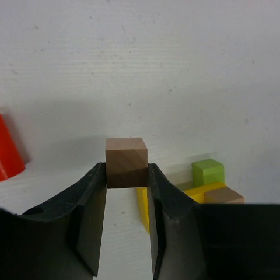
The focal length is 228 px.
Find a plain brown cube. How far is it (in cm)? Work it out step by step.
Position in the image: (127, 162)
Edge pixels: (105, 162), (147, 162)
Size in the image = 147 − 105 = 42 px
True size ≈ 2.5 cm
Depth = focal length × true size / size in the image = 228 × 2.5 / 42 = 13.6 cm
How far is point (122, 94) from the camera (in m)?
0.214
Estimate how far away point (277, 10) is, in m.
0.243
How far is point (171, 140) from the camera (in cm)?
23.7
